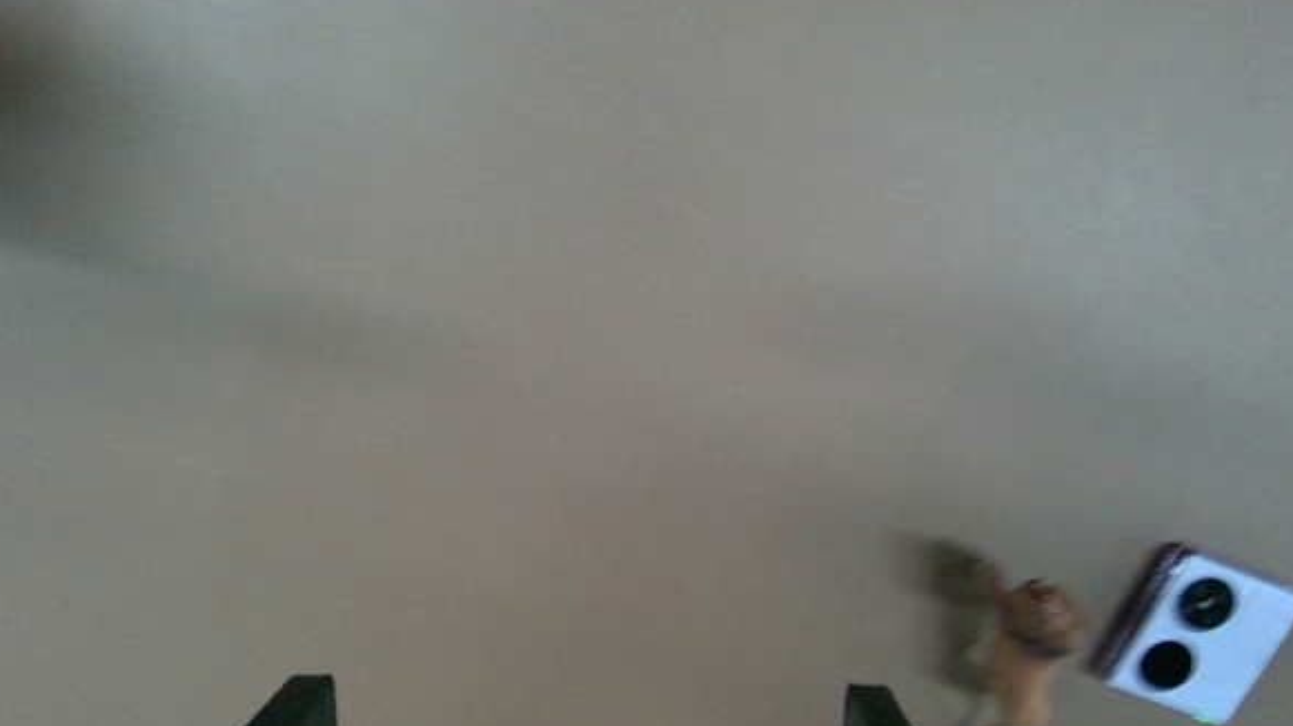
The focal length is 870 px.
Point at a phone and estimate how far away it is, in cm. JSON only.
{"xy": [1200, 626], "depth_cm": 44.5}
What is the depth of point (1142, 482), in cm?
44.4
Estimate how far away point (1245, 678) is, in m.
0.46
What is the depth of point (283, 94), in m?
0.40
